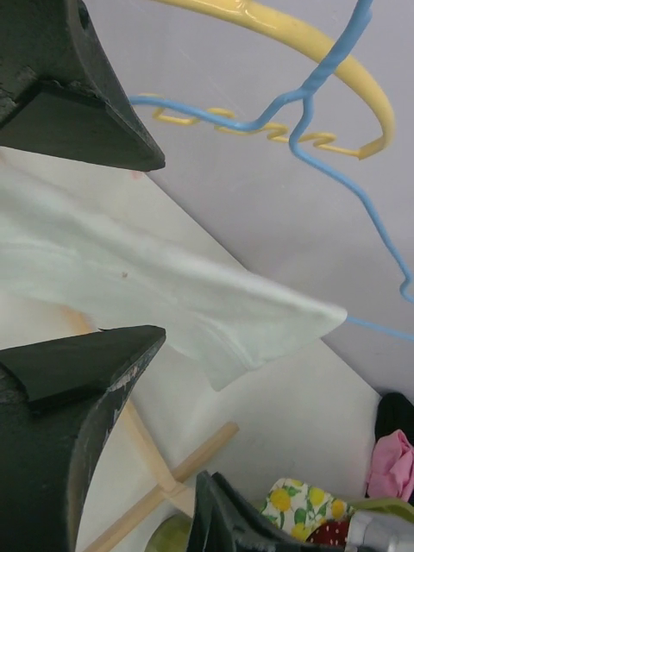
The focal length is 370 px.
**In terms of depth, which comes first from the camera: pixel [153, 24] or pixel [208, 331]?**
Pixel [208, 331]

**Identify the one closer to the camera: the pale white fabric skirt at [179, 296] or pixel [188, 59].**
The pale white fabric skirt at [179, 296]

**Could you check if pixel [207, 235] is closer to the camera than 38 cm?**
No

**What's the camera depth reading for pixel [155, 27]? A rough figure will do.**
Approx. 44 cm

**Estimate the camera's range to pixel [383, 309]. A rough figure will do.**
Approx. 60 cm

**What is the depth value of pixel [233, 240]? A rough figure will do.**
Approx. 67 cm

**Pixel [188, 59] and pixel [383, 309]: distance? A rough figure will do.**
Approx. 48 cm

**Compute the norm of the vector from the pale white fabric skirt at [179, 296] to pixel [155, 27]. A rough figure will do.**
Approx. 36 cm

